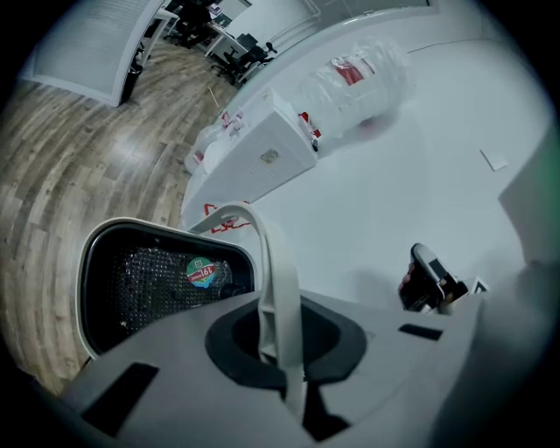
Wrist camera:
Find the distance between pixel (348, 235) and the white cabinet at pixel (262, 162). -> about 40.0 centimetres
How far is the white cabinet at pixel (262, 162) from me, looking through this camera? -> about 47.6 centimetres
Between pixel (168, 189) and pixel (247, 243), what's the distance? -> about 69.1 centimetres
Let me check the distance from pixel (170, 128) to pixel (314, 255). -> about 151.3 centimetres
